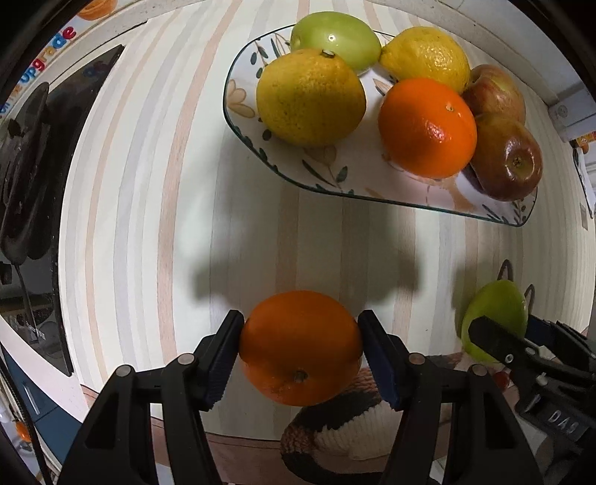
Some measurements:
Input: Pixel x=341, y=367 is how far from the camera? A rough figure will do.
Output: 9 cm
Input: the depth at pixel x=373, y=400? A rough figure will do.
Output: 14 cm
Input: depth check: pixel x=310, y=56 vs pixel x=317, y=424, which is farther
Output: pixel x=317, y=424
